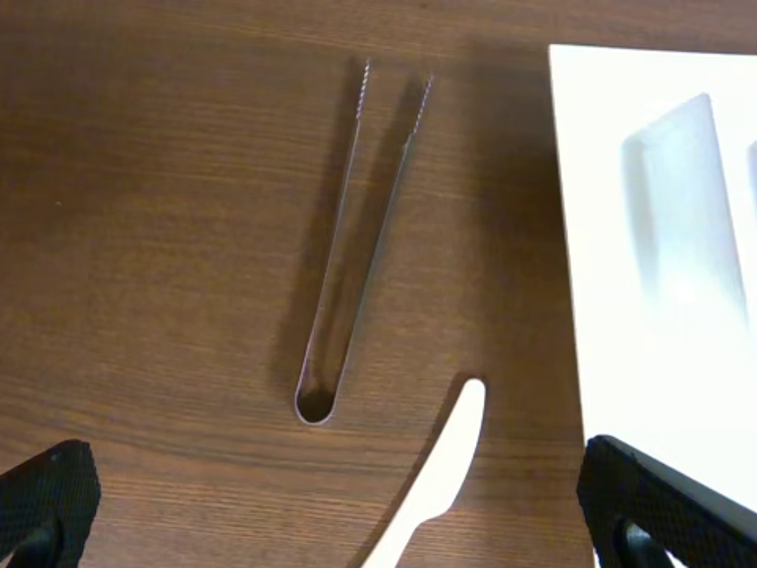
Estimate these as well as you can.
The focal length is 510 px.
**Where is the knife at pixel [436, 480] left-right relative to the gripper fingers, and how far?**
2.0 in right

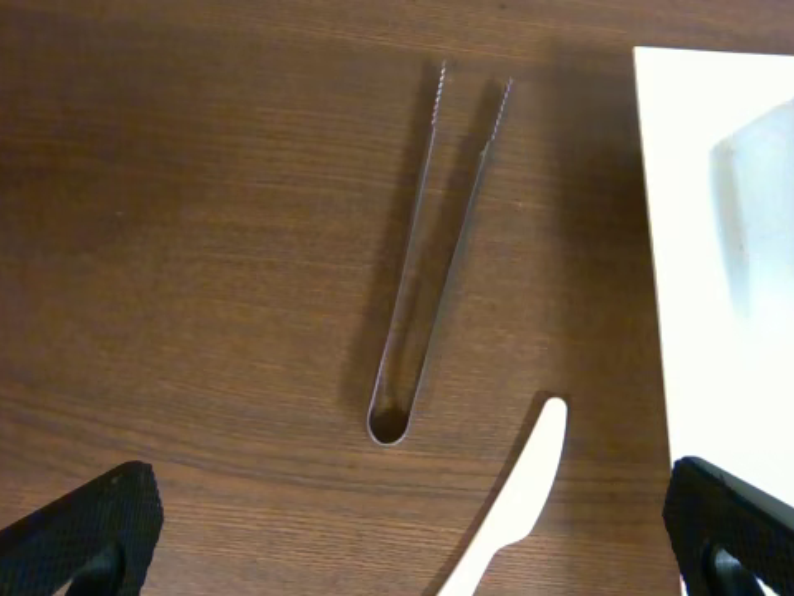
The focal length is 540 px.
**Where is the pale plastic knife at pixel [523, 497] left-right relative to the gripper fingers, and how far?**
2.2 in right

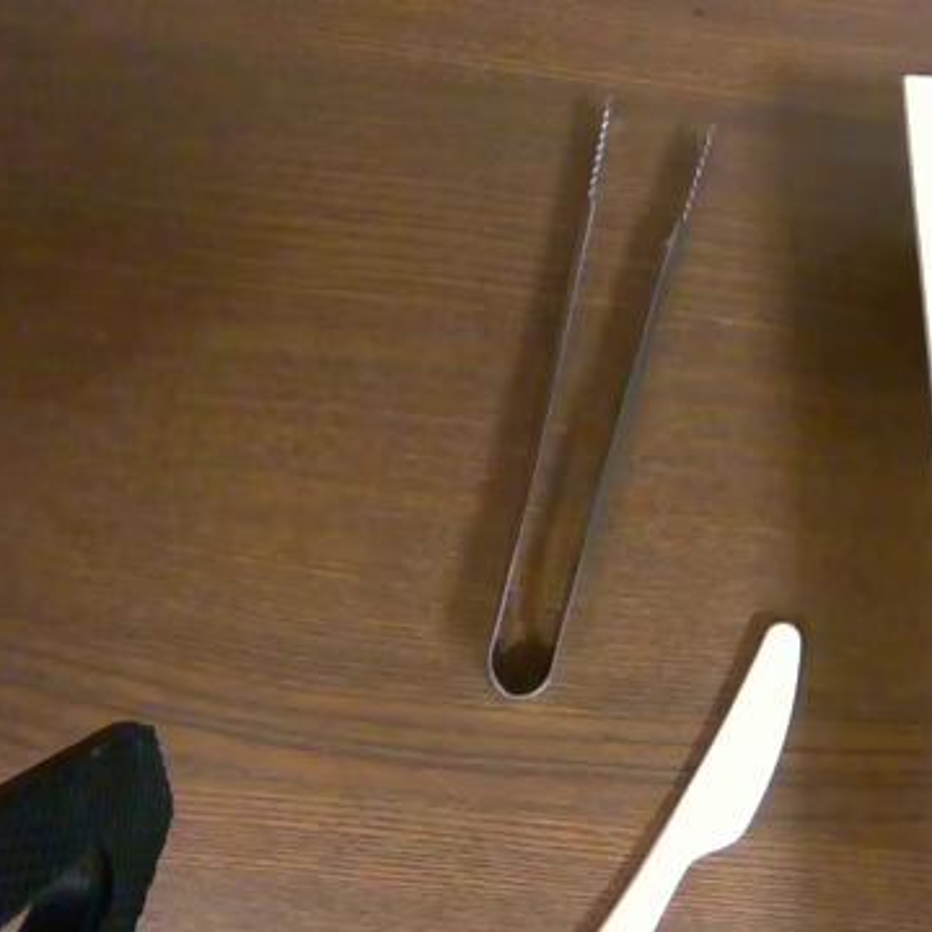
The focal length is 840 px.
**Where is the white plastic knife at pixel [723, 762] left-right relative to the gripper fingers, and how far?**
2.0 in right

